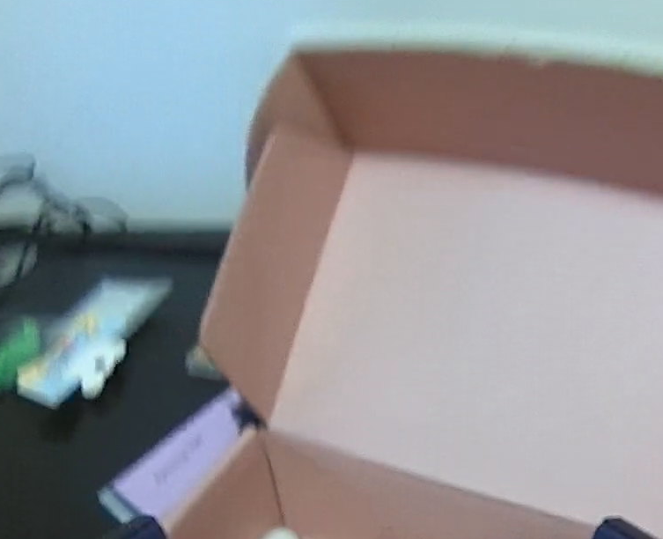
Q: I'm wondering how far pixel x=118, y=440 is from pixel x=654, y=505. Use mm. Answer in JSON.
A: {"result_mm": 257}
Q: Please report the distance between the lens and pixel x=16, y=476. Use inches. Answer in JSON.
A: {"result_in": 11.6}
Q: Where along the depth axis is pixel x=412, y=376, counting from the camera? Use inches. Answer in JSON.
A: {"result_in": 8.4}
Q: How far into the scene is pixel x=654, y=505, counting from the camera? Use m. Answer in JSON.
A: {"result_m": 0.171}
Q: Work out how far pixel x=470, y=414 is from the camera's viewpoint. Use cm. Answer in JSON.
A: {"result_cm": 20.2}
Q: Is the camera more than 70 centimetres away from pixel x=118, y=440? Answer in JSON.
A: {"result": false}
